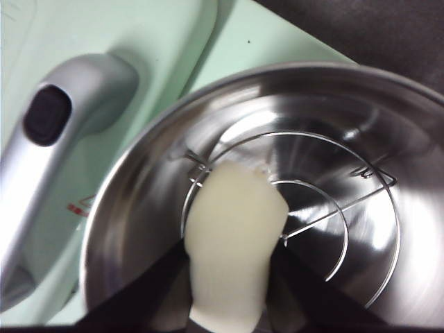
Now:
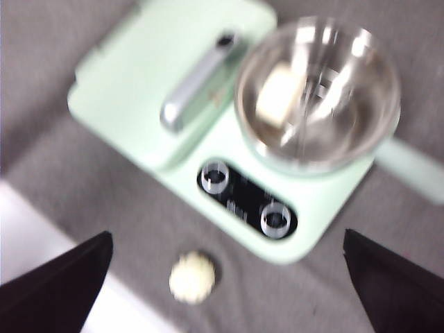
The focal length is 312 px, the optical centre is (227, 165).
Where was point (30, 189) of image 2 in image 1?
out of view
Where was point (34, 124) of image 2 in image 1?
out of view
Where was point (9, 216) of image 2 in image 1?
out of view
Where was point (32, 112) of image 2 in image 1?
out of view
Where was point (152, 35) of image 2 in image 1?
out of view
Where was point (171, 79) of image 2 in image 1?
out of view
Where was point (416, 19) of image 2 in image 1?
out of view
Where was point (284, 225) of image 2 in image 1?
out of view
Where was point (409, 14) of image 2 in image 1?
out of view
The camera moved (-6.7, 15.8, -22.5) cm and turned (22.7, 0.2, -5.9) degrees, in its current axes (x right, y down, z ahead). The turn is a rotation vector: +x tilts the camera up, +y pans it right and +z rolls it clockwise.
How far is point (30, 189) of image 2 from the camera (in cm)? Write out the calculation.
In image 1: out of view, so can't triangulate
Depth ≈ 46.8 cm
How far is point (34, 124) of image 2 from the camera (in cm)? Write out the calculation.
In image 1: out of view, so can't triangulate
Depth ≈ 49.1 cm
